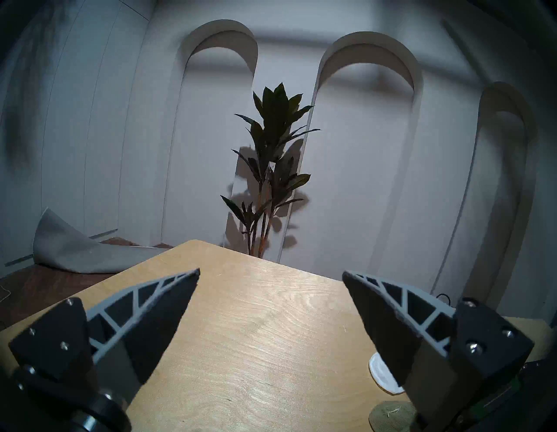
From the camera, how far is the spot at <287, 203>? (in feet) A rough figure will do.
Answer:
5
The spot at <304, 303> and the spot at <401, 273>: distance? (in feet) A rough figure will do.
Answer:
5
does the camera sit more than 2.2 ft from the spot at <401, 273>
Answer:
yes
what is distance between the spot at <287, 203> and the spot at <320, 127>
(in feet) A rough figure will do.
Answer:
2
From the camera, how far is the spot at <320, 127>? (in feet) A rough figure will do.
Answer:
6
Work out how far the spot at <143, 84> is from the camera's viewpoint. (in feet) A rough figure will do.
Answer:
6
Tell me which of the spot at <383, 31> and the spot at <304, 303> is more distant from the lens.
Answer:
spot at <383, 31>
